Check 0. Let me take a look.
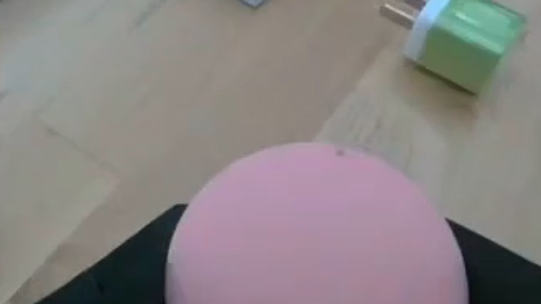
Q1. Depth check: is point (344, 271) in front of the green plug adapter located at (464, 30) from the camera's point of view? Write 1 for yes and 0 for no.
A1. 1

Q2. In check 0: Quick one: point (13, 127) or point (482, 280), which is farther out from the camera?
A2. I'd go with point (13, 127).

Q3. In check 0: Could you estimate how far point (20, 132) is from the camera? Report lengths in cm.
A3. I'd say 20.2 centimetres.

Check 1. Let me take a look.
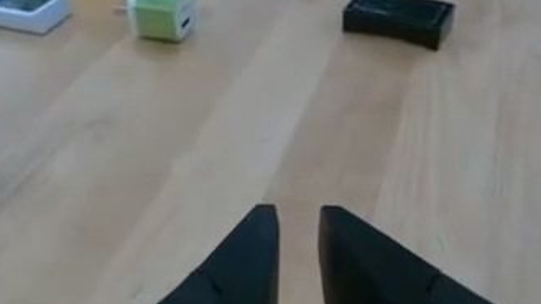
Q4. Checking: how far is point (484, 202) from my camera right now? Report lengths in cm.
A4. Looks like 22.8 centimetres.

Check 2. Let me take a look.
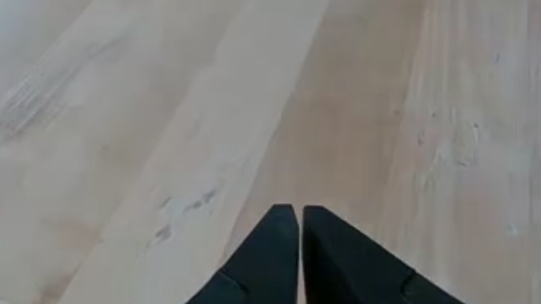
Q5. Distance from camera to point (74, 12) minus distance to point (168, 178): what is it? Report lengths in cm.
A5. Just about 9.8 centimetres.

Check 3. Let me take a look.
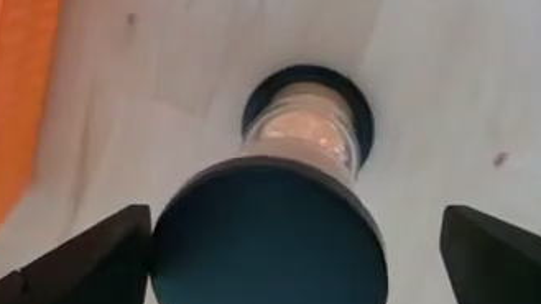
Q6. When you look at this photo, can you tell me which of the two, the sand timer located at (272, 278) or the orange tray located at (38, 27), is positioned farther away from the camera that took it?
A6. The orange tray is the farther one.

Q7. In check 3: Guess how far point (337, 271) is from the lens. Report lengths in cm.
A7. Somewhere near 9.0 centimetres.

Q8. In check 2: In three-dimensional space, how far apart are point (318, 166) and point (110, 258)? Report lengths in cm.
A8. They're about 8.1 centimetres apart.

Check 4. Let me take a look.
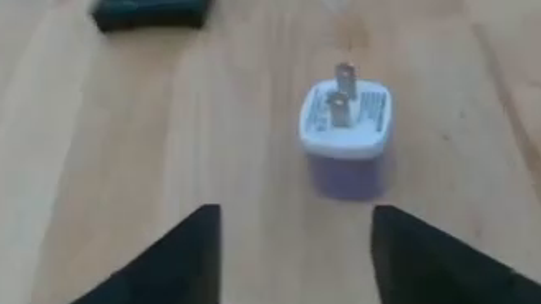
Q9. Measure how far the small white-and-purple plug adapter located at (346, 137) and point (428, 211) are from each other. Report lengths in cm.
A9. About 4.2 centimetres apart.

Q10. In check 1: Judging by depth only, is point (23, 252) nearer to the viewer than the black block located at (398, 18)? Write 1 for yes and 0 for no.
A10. 1

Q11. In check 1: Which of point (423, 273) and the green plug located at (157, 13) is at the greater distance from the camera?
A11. The green plug located at (157, 13).

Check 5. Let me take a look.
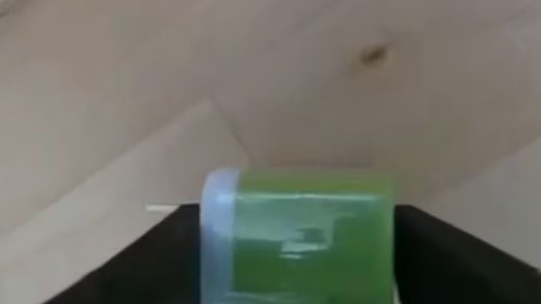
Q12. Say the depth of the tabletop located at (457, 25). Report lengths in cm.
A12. Its depth is about 9.7 centimetres.

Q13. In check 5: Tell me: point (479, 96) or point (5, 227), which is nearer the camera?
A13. Point (479, 96) is nearer the lens.

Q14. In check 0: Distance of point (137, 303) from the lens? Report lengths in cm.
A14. I'd say 6.8 centimetres.

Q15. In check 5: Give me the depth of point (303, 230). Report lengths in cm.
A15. 8.7 centimetres from the camera.

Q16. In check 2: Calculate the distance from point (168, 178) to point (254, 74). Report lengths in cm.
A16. About 6.7 centimetres apart.

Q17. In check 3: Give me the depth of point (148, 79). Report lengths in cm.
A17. About 18.3 centimetres from the camera.

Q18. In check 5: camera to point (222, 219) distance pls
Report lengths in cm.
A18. Estimated at 8.9 centimetres.

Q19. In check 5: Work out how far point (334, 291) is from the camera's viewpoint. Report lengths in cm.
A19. Looks like 8.8 centimetres.

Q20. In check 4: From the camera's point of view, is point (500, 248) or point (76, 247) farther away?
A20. point (76, 247)

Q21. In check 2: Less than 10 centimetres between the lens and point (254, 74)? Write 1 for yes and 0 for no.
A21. 0

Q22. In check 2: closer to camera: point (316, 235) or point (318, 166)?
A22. That would be point (316, 235).

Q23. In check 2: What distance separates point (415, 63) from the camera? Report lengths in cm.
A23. Around 23.4 centimetres.

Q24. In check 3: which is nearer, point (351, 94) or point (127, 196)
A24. Point (351, 94) is nearer.

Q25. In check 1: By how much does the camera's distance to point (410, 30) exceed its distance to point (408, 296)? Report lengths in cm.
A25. By about 25.0 centimetres.

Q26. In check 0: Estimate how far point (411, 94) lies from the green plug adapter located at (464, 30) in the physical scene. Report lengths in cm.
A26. That's roughly 3.2 centimetres.

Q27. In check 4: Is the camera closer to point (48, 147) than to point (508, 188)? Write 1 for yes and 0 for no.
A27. 0

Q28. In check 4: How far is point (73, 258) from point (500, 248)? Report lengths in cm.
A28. Estimated: 15.3 centimetres.

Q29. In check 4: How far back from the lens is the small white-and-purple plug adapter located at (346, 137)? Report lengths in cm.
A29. 17.5 centimetres, roughly.

